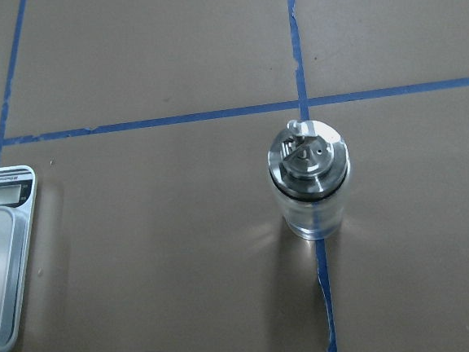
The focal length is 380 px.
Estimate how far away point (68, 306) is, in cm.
40.3
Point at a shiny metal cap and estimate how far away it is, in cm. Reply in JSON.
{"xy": [308, 156], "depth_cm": 23.4}
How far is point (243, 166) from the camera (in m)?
0.42
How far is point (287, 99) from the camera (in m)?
0.44
